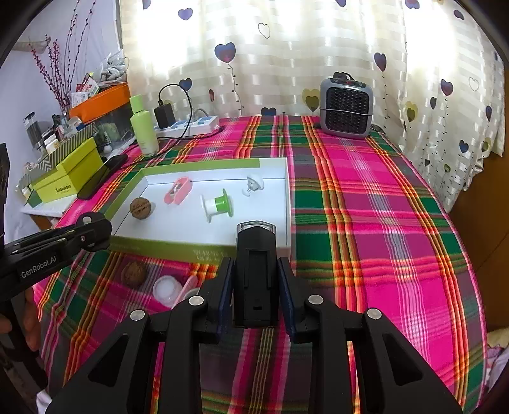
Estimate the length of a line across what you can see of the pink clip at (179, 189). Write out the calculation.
Actual size ≈ 4.6 cm
Opposite edges: (169, 204), (188, 178)
Size in pixels = √((188 − 169)² + (204 − 178)²) = 32 px
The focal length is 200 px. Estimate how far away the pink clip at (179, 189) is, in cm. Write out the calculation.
Distance from the camera = focal length × actual size / size in pixels = 200 × 4.6 / 32 = 28.7 cm
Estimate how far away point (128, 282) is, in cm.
16.1
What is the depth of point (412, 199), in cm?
22.3
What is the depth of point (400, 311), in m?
0.125
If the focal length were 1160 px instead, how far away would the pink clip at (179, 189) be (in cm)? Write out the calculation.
Distance from the camera = focal length × actual size / size in pixels = 1160 × 4.6 / 32 = 166.8 cm
